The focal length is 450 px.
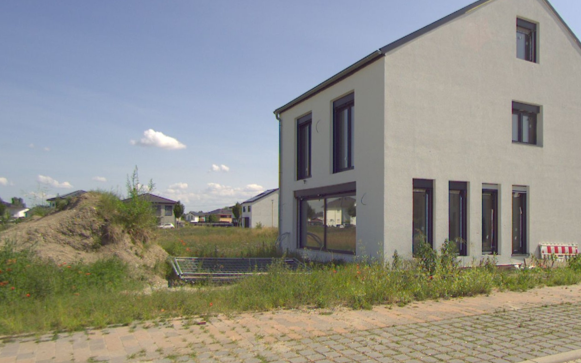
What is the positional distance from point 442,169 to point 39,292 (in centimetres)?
1068

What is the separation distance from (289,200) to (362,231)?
18.8 ft

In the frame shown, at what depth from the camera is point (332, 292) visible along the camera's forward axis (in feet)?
26.2

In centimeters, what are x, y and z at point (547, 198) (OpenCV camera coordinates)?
(923, 55, 1545)

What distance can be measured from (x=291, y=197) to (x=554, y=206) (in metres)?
9.98

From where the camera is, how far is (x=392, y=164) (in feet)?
42.1

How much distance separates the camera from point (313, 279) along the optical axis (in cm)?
781

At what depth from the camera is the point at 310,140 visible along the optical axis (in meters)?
17.0

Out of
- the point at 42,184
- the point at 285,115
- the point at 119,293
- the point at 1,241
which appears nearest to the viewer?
the point at 119,293

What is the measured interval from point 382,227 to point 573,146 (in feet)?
29.9

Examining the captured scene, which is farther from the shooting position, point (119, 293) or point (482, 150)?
point (482, 150)

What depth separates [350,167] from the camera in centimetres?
1423

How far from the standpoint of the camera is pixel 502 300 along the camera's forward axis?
7.19 m

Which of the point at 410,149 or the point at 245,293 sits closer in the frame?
the point at 245,293

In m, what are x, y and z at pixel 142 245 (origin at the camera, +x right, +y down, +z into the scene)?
(-3.78, 1.60, 12.15)

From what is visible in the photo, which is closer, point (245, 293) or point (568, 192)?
point (245, 293)

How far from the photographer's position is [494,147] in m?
14.5

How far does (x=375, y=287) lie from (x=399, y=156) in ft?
19.9

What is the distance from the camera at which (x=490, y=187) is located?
14.4 metres

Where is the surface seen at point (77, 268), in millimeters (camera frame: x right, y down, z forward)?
(-4309, 1725, 9706)

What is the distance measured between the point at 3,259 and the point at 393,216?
9.10 m

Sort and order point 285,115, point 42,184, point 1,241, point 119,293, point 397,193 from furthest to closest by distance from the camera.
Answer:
point 285,115
point 42,184
point 397,193
point 1,241
point 119,293

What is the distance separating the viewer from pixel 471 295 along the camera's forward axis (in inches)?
301
